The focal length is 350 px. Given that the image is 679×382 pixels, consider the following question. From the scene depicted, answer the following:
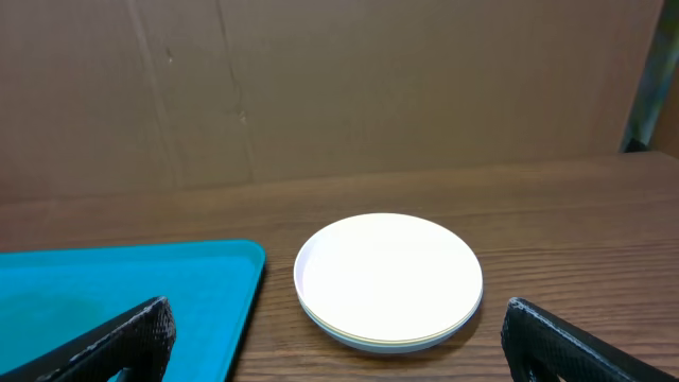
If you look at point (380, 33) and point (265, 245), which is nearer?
point (265, 245)

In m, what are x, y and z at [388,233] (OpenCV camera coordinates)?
(0.062, 0.053, 0.409)

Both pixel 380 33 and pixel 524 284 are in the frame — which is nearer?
pixel 524 284

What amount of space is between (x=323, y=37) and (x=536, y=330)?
21.26 inches

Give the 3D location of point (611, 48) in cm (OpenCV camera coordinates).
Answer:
(43.2, -22.2, 53.5)

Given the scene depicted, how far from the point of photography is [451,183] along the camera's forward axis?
559mm

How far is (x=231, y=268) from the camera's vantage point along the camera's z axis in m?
0.408

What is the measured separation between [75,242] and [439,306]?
51.7 cm

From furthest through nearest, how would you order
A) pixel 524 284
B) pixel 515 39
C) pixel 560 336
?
pixel 515 39 → pixel 524 284 → pixel 560 336

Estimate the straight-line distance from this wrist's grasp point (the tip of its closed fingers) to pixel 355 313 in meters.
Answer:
0.240

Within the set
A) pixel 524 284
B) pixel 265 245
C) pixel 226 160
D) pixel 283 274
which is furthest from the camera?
pixel 226 160

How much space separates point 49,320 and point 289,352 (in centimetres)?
26.7

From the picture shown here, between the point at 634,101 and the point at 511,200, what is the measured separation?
0.305 metres

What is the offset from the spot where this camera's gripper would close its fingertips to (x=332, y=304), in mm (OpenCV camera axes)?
(-4, 75, 237)

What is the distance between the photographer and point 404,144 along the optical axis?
0.611 meters

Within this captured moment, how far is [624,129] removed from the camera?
58.8 centimetres

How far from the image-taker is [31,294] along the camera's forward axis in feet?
1.313

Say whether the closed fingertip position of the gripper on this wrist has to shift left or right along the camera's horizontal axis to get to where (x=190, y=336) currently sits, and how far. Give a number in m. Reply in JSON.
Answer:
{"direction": "left", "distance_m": 0.137}

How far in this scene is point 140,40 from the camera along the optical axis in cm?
54.9

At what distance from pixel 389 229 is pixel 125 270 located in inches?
13.02

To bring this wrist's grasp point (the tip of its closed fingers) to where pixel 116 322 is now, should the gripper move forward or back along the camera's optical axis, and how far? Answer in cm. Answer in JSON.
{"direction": "back", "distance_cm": 2.0}

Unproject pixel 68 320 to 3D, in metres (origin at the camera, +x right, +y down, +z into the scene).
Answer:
(-0.279, 0.137, 0.355)

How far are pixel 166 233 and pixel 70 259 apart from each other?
0.116 meters

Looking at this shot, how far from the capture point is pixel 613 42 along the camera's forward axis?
53.1 centimetres

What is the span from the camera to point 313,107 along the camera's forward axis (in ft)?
1.927

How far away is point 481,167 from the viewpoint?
23.77 inches
